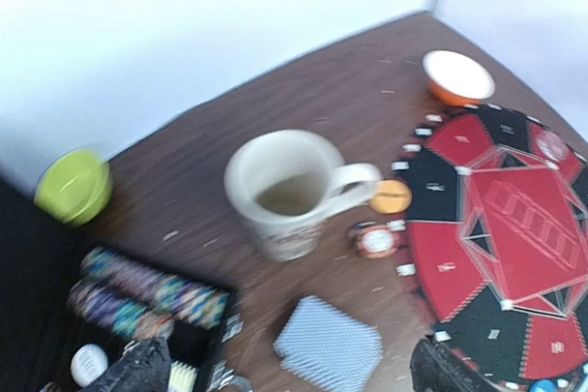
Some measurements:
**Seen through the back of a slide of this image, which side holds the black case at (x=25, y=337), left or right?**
Right.

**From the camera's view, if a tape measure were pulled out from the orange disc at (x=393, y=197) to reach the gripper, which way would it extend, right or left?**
Left.

